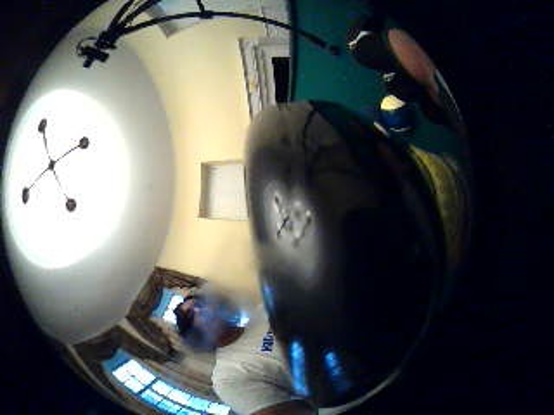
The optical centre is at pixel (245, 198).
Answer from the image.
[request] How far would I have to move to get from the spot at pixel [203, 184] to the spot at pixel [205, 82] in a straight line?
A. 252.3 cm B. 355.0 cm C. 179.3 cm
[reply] A. 252.3 cm
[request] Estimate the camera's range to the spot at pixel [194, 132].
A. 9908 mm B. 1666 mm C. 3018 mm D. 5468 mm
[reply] C. 3018 mm
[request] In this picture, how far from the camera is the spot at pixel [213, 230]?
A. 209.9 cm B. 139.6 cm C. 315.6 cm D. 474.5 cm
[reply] C. 315.6 cm
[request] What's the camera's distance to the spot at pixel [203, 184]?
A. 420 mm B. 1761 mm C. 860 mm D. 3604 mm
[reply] D. 3604 mm
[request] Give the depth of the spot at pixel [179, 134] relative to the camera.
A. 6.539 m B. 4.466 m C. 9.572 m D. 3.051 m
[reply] D. 3.051 m
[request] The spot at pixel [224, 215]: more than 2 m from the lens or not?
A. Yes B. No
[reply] A. Yes
